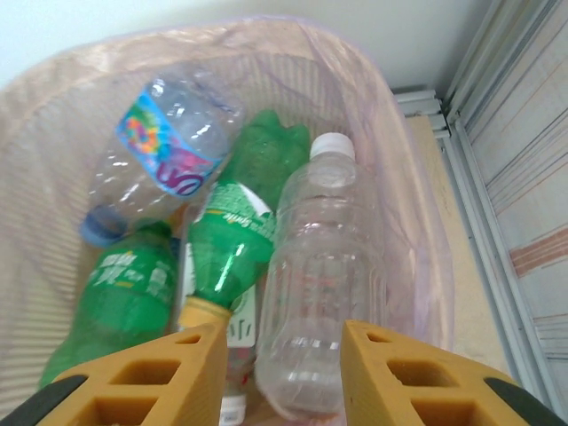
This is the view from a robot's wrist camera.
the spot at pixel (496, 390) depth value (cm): 5.9
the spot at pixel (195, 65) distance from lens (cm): 22.7
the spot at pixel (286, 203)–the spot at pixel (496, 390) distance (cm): 15.0
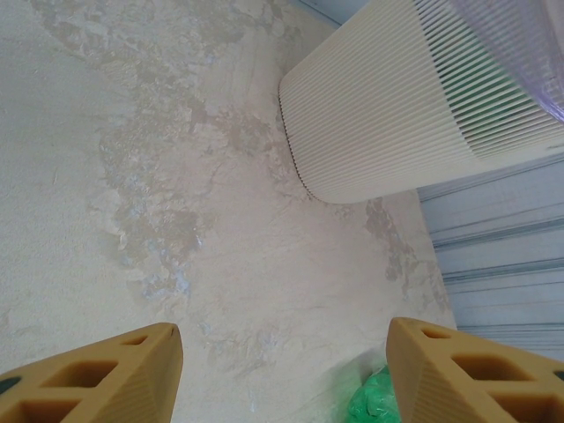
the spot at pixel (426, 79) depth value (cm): 31.8
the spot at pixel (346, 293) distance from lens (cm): 45.9
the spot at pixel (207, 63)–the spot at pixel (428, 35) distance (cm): 23.3
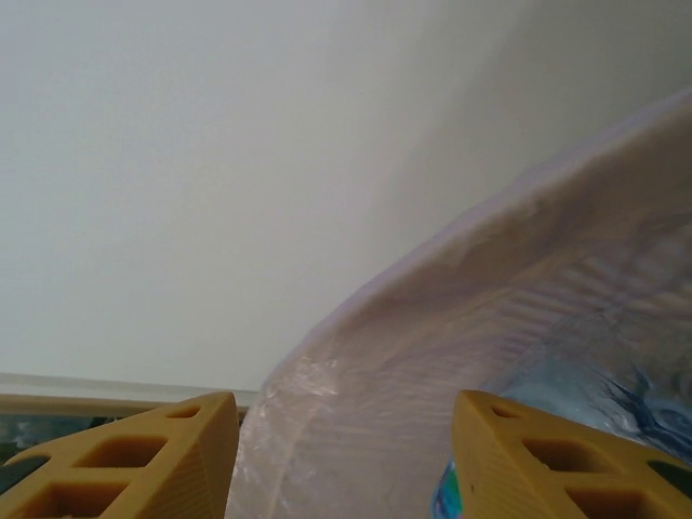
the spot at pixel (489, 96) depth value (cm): 30.2
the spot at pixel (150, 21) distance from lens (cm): 23.1
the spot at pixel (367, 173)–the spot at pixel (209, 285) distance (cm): 21.1
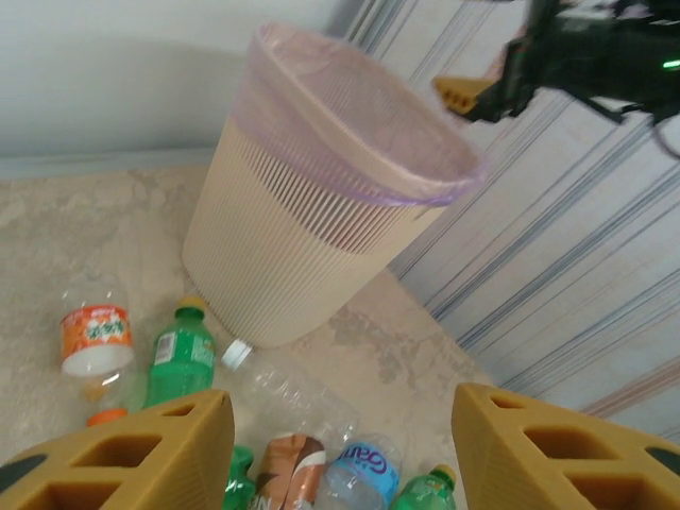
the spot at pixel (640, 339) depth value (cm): 65.1
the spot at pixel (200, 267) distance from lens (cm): 50.6
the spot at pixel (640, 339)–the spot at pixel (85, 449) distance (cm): 79.3
